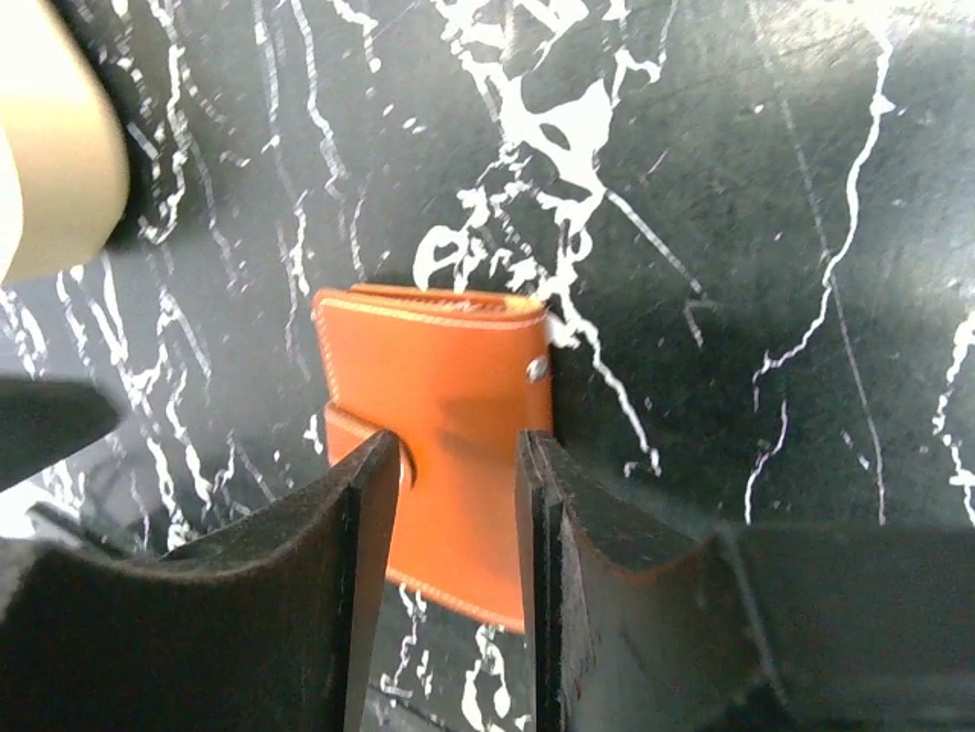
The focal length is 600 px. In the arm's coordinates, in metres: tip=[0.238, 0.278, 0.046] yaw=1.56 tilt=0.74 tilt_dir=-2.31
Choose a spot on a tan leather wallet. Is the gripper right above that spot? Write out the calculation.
Tan leather wallet: pixel (437, 366)
Spot straight below the gripper: (492, 413)
Offset right in the image: about -0.017 m
Offset up in the image: about 0.011 m
Image right, in the arm's axes = (cos(yaw), sin(yaw)) = (cos(1.56), sin(1.56)) = (0.011, 1.000)
Image up, in the arm's axes = (-sin(yaw), cos(yaw)) = (-1.000, 0.011)
Move = offset right * image right + offset up * image up = -0.017 * (0.011, 1.000) + 0.011 * (-1.000, 0.011) = (-0.011, -0.017) m
Target = tip + move = (0.238, 0.278) + (-0.011, -0.017) = (0.227, 0.261) m
Length of the move = sqrt((-0.011)^2 + (-0.017)^2) = 0.02025 m
Lined up (within 0.02 m)? 0.02025 >= 0.02, so no
